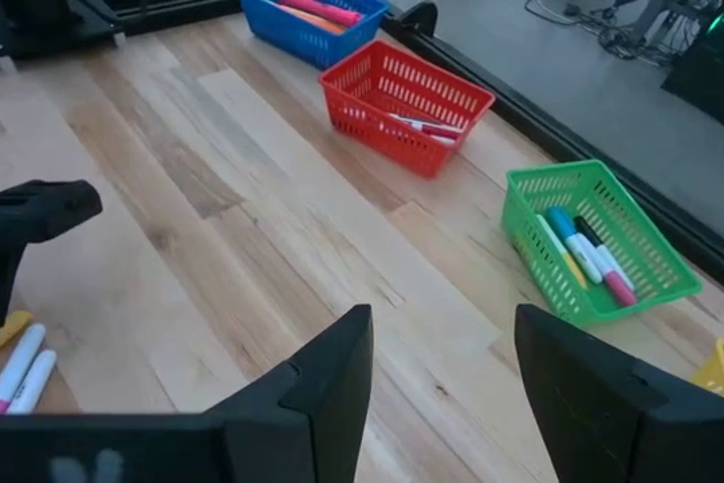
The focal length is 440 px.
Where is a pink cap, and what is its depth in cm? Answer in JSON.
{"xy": [613, 281], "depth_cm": 38.9}
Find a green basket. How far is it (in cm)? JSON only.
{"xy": [578, 187], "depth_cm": 43.5}
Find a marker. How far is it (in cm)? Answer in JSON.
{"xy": [30, 391], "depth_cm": 26.0}
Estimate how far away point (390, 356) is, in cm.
32.5
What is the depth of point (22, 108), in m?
0.405
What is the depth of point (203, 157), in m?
0.408
